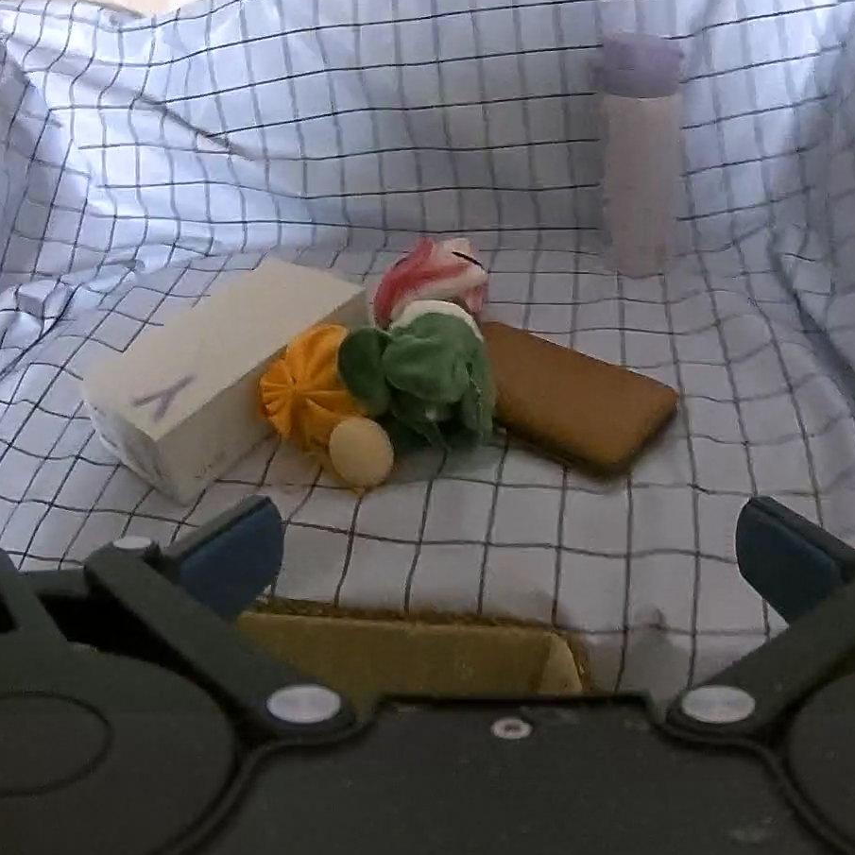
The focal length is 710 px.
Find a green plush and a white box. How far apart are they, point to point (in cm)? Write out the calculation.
Green plush: at (421, 379), depth ≈ 34.7 cm
White box: at (175, 405), depth ≈ 35.3 cm
Gap across the image ≈ 14.0 cm
Depth gap = 35.3 - 34.7 = 0.6 cm
Distance = sqrt(gap across the image^2 + depth gap^2) = sqrt(14.0^2 + 0.6^2) = 14.0 cm
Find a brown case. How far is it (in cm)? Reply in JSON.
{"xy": [594, 414], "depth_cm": 38.1}
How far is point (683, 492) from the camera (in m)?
0.34
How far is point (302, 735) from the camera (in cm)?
5.1
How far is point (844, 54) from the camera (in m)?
0.52
